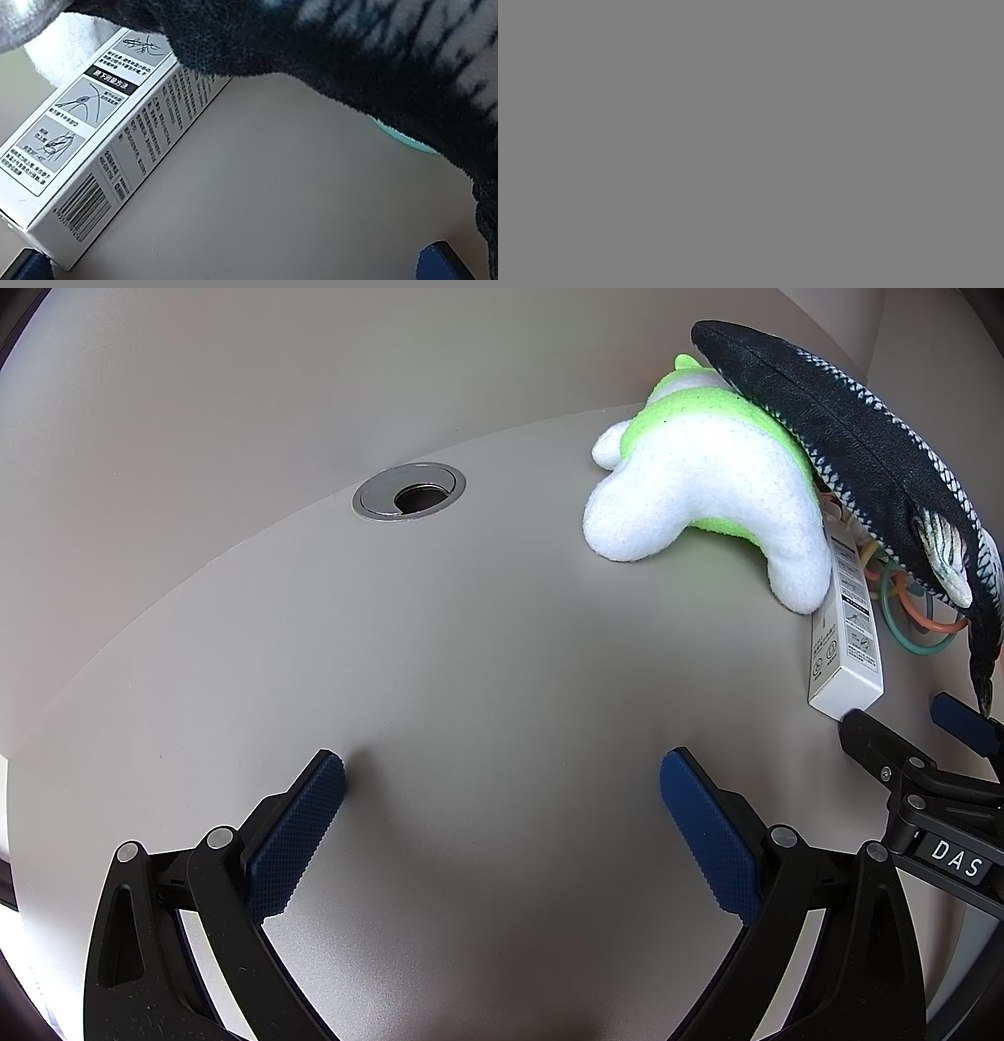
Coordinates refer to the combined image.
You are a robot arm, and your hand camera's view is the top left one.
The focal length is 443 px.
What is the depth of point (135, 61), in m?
0.145
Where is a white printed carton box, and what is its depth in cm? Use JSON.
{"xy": [98, 147], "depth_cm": 12.6}
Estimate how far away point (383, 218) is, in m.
0.137
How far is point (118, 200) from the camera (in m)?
0.140
